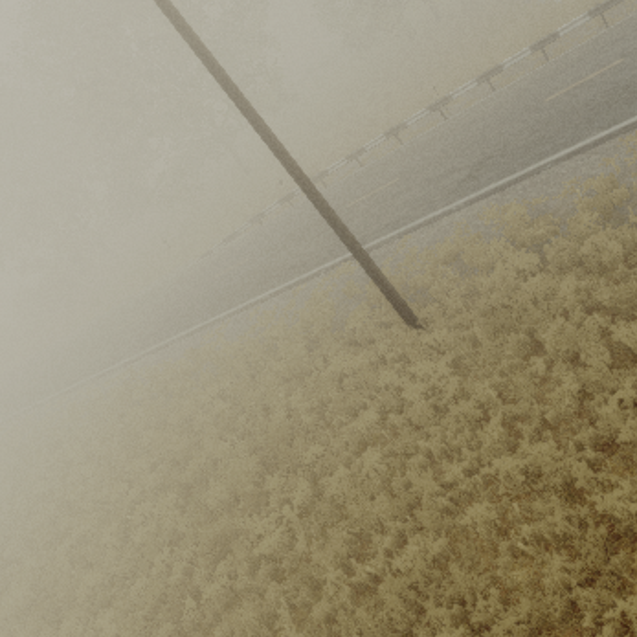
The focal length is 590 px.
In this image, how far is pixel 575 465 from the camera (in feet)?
27.1

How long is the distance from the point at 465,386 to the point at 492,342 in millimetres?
1392

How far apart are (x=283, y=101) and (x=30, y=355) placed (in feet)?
82.8

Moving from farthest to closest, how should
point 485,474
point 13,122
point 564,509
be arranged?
point 13,122 > point 485,474 > point 564,509

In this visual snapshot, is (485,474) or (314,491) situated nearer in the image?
(485,474)

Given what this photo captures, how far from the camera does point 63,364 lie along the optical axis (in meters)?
31.3

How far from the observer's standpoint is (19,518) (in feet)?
61.0

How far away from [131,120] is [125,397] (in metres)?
17.5

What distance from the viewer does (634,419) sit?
8655 millimetres

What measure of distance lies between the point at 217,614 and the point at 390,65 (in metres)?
33.8

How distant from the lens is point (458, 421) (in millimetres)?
10483

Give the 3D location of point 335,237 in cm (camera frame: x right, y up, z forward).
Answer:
(52, 285, 2011)

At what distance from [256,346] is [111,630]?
26.7 feet

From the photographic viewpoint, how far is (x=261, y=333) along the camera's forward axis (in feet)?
61.2

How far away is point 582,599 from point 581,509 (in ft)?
3.36

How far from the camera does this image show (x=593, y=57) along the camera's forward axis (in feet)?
57.9

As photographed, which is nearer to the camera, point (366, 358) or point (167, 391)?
point (366, 358)

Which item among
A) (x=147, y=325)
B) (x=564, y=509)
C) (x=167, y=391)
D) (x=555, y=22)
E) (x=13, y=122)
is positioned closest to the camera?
(x=564, y=509)

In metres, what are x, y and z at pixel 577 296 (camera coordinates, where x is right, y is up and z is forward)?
(4.62, 0.44, 10.74)

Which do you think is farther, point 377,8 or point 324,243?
point 377,8
